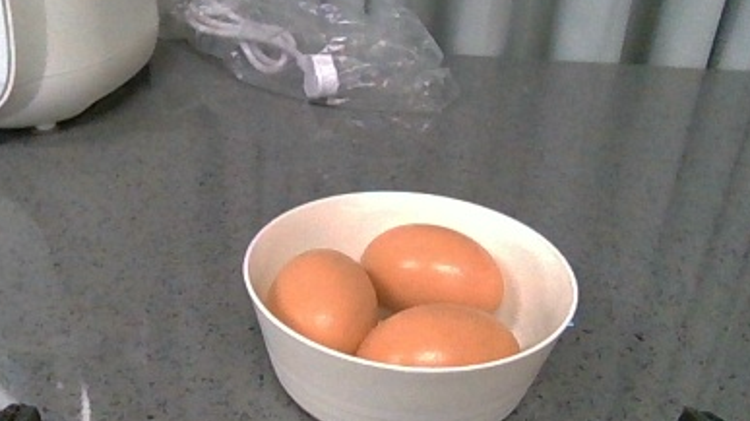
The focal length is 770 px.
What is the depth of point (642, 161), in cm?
47.4
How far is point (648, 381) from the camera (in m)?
0.292
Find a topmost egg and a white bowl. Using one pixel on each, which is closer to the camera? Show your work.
Topmost egg: pixel (419, 262), depth ~ 29.3 cm
White bowl: pixel (392, 404), depth ~ 24.0 cm
Comparison: 24.0 < 29.3
Closer: white bowl
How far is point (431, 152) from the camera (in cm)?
48.2
